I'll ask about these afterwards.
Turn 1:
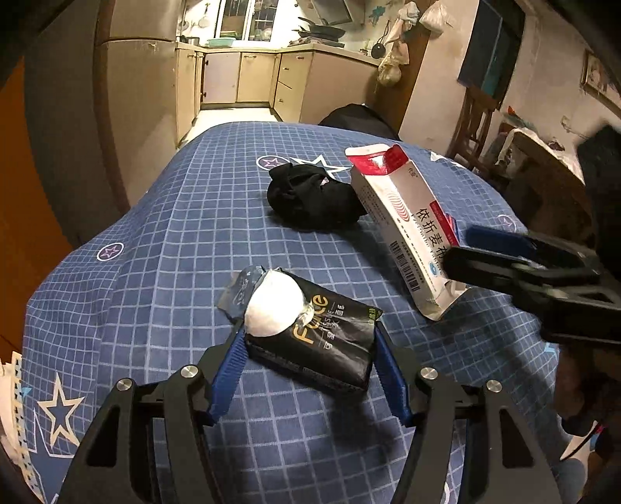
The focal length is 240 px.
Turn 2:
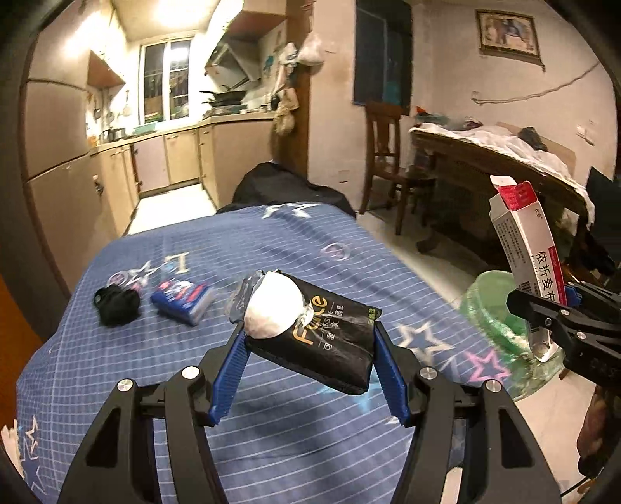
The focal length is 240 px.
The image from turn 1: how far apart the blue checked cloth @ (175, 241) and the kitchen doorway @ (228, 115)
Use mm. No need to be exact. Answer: approximately 2668 mm
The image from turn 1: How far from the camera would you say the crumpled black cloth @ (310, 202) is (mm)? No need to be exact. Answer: approximately 180 mm
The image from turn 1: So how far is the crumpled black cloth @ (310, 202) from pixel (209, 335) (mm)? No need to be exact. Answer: approximately 120 mm
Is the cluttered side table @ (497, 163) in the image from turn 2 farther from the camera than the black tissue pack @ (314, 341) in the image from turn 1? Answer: yes
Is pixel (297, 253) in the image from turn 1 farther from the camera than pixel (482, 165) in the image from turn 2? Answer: no
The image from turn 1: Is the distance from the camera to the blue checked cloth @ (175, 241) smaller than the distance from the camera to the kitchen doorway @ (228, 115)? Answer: yes
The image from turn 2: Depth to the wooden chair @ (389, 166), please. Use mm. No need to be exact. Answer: approximately 1703 mm
